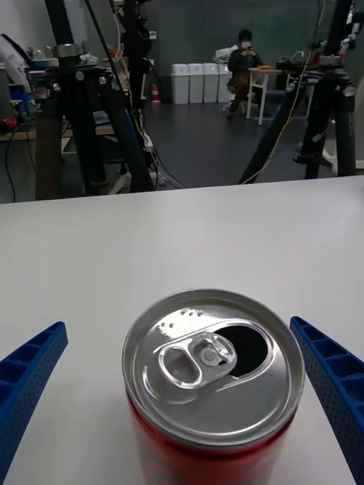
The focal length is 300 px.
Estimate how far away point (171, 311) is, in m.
0.10
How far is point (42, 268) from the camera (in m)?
0.29
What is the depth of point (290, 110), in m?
0.73
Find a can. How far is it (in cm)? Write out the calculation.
Location: (199, 386)
Edge pixels: (126, 387), (302, 387)
Size in the image = 302 − 126 = 176 px
Actual size ≈ 4.7 cm
Distance from the camera = focal length × actual size / size in the image = 300 × 4.7 / 176 = 8.0 cm
